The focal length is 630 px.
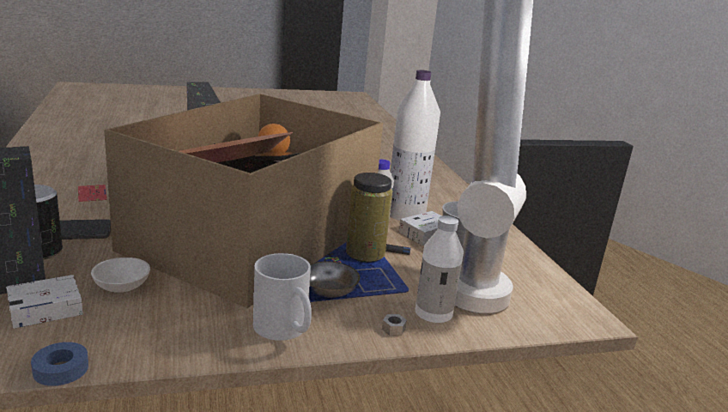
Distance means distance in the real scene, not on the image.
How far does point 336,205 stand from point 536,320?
0.396m

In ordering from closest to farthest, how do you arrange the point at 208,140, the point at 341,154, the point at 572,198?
the point at 341,154 → the point at 208,140 → the point at 572,198

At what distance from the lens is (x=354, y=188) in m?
1.100

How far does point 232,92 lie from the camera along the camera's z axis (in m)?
2.257

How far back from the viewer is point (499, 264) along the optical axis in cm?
101.4

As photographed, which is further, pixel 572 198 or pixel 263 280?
pixel 572 198

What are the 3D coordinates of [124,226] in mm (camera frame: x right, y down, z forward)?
(-406, 34, 1057)

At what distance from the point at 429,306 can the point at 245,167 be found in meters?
0.438

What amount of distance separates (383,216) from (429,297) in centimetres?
19.7

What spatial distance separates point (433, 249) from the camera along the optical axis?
0.942 meters

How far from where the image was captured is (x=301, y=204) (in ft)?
3.362

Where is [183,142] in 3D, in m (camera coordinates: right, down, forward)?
(-0.338, -0.118, 1.168)

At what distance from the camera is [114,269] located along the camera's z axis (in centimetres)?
101.1

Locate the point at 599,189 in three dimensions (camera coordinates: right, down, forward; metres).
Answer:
(0.872, -0.062, 2.313)

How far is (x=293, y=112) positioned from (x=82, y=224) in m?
0.462

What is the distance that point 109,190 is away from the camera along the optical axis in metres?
1.048

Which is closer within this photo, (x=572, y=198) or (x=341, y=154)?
(x=341, y=154)

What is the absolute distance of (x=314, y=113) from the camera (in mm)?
1277

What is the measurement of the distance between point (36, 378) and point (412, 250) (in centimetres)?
67.3

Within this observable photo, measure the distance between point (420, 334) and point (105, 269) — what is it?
1.676 ft

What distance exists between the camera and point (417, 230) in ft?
4.032

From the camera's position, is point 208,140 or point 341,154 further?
point 208,140

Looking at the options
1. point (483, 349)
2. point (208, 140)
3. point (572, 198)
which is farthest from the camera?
point (572, 198)
